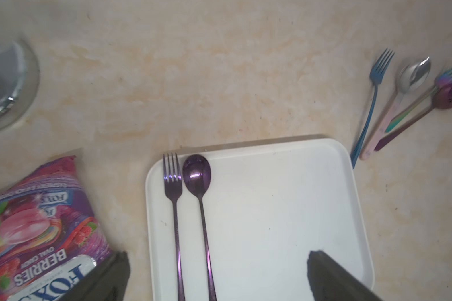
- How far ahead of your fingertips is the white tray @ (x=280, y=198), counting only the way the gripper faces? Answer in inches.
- 6.1 inches in the pointing direction.
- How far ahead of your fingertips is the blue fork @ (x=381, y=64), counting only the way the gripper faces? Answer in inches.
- 12.1 inches in the pointing direction.
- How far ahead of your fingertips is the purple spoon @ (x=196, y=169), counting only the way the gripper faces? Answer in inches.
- 5.9 inches in the pointing direction.
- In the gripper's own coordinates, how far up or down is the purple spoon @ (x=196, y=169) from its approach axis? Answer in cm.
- Move the gripper 5.1 centimetres down.
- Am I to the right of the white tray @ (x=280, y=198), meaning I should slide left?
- No.
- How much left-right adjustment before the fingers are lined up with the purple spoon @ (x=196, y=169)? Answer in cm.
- Best guess: 1.8 centimetres to the left.
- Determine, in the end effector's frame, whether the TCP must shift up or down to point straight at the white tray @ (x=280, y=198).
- Move the gripper down.
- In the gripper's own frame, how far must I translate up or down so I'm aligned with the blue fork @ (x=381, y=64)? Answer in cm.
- Shift 5.7 centimetres up.
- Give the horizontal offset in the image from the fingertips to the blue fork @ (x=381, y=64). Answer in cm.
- Approximately 30.6 centimetres to the right.
